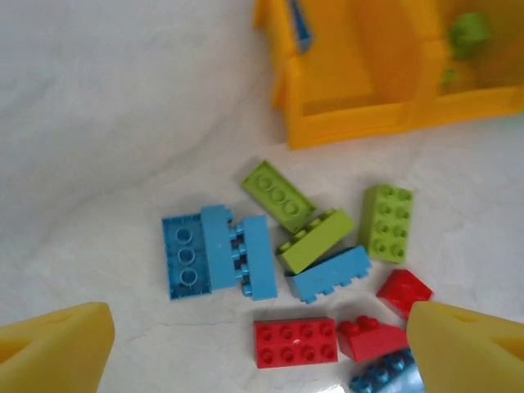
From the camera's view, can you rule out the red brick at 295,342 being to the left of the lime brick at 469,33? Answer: No.
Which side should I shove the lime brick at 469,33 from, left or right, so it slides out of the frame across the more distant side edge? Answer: Right.
